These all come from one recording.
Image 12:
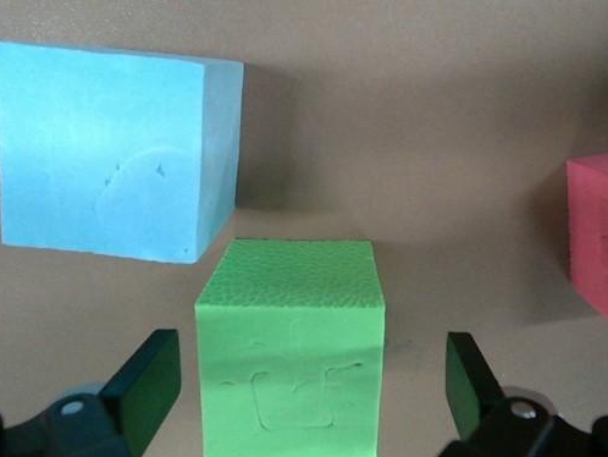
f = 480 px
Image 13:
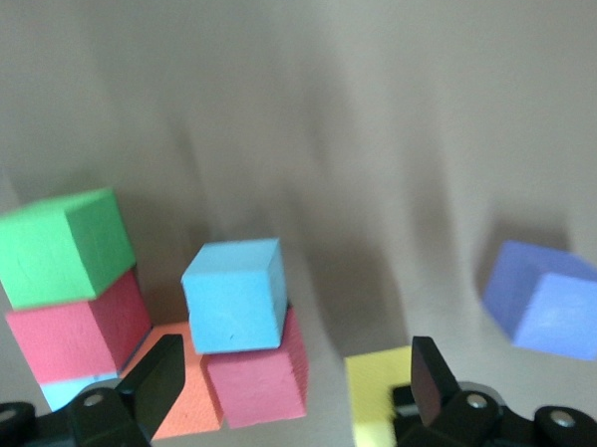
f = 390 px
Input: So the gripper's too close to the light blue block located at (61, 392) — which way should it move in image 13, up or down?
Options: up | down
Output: up
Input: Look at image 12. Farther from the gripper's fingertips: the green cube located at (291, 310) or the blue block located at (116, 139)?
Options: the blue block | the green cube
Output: the blue block
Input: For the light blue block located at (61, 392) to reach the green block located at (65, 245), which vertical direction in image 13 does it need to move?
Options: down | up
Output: up
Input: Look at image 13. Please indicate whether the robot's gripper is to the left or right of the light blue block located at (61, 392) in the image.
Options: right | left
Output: right
